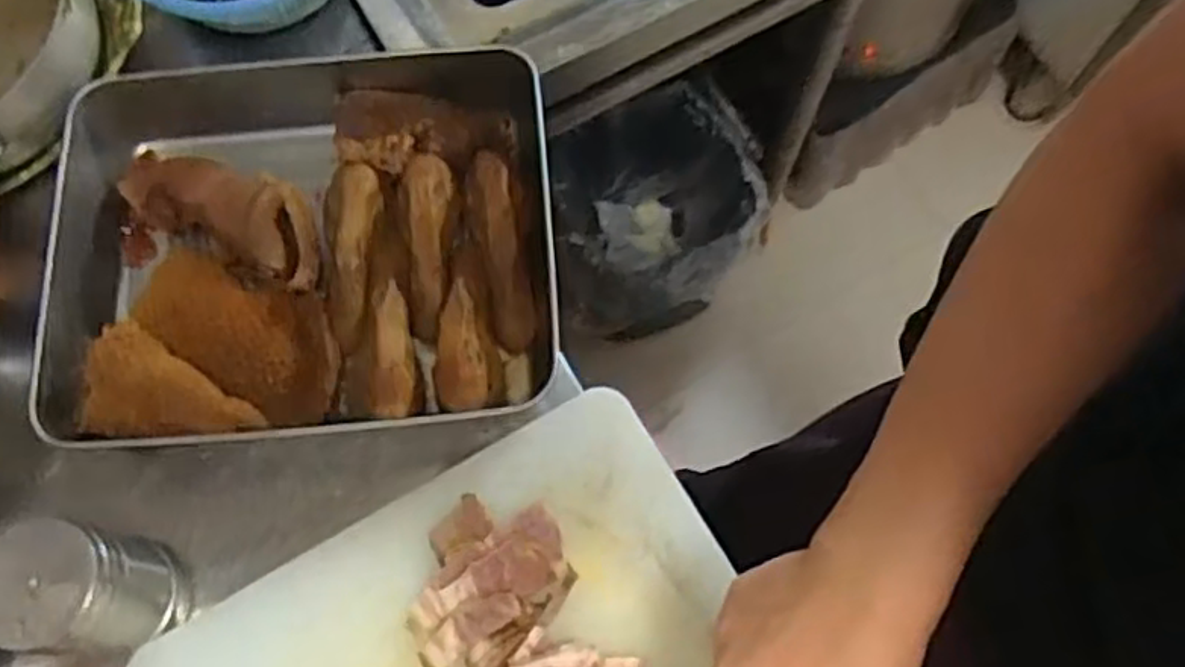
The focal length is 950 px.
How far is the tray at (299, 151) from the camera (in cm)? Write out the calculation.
Edge pixels: (43, 265), (555, 261)
Real size ≈ 32.2 cm
Apparent size = √((555 - 43)² + (265 - 261)²) = 512 px
Distance from the camera = focal length × real size / apparent size = 950 × 32.2 / 512 = 59.7 cm
